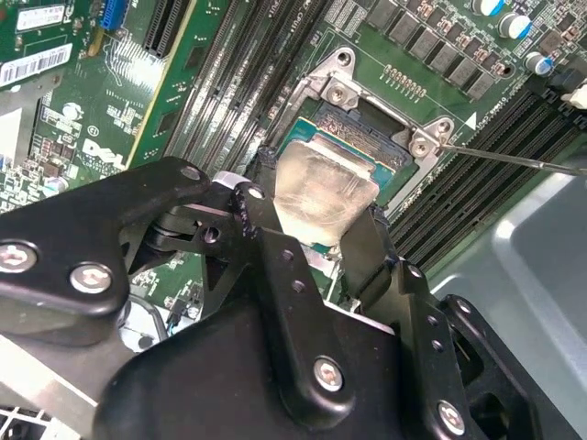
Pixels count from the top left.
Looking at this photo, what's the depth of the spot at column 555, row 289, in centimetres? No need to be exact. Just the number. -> 16
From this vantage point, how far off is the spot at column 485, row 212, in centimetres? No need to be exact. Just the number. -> 19
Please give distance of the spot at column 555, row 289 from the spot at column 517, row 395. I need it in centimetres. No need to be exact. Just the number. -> 9
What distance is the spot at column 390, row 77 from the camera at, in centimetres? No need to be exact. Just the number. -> 15
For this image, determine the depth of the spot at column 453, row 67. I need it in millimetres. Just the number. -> 149
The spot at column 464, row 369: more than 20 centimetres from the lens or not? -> nope
